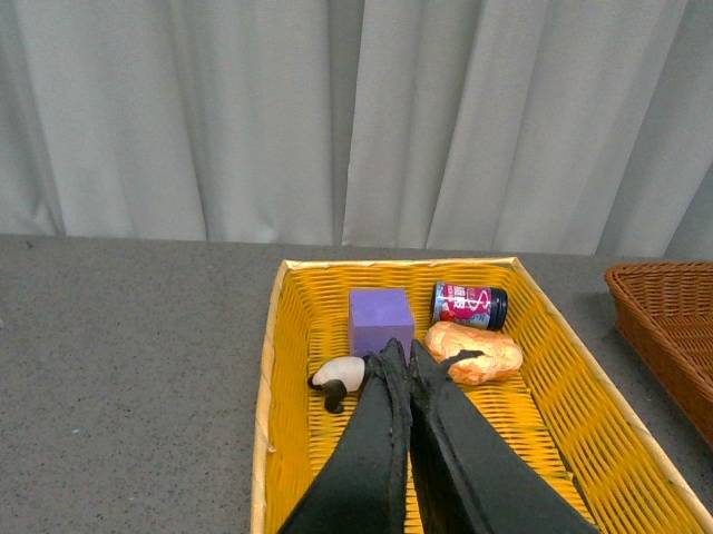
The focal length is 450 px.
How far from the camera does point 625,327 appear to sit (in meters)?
0.509

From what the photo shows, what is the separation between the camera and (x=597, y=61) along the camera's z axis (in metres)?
0.529

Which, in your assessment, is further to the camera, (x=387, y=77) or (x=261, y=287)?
(x=261, y=287)

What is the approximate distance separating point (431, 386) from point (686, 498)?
315mm

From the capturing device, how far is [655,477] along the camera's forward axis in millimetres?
307

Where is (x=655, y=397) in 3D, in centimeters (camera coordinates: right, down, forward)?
(30.4, 12.6, 44.7)

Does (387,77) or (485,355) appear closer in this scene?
(485,355)

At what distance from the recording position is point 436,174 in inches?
23.89

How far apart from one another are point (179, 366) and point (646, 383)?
1.589 feet

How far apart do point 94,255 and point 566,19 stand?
66.4 centimetres

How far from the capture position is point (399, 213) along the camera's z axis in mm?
633

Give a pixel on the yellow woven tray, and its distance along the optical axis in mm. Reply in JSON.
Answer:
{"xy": [269, 379], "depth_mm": 350}

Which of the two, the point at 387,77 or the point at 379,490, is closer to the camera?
the point at 379,490

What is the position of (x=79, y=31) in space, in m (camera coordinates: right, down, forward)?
(-0.306, -0.269, 0.488)

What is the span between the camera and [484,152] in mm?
575

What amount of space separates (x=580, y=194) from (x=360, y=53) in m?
0.370

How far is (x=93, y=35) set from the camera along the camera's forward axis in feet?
1.608

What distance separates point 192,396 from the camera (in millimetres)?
417
